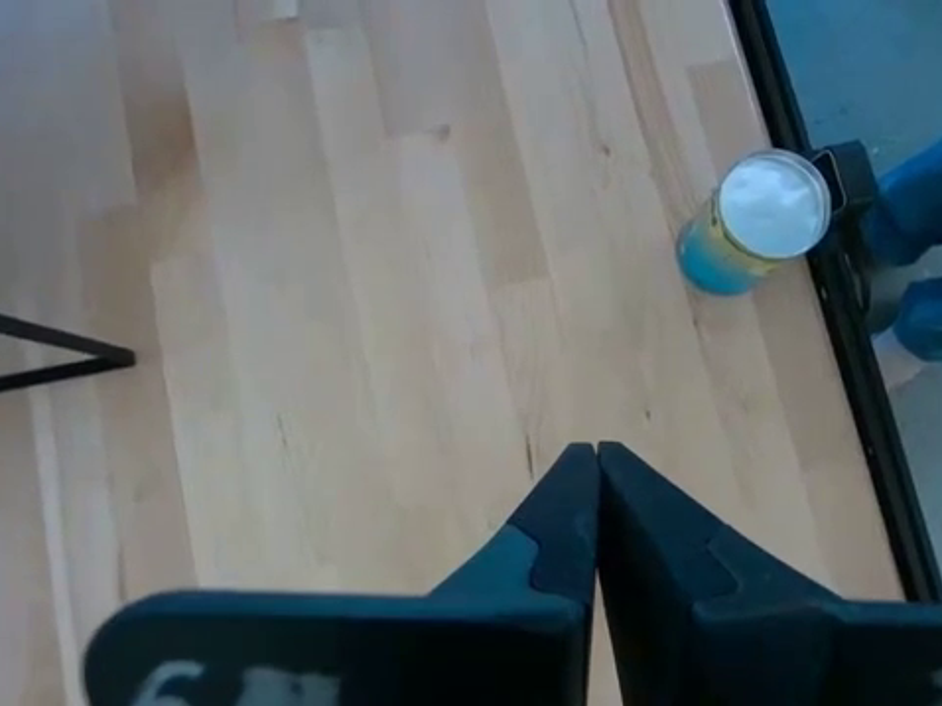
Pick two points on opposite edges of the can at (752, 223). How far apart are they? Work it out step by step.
Physical span ≈ 5.8 cm
Endpoints: (714, 192), (792, 257)
Span in the image = √((792 - 714)² + (257 - 192)²) = 102 px
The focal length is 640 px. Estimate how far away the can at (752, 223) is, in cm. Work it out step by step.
Distance from the camera = focal length × physical span / span in the image = 640 × 5.8 / 102 = 36.4 cm
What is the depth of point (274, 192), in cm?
46.9
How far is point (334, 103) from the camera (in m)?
0.479
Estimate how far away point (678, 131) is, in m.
0.484
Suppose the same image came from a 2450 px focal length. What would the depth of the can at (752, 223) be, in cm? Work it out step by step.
Distance from the camera = focal length × physical span / span in the image = 2450 × 5.8 / 102 = 139.3 cm
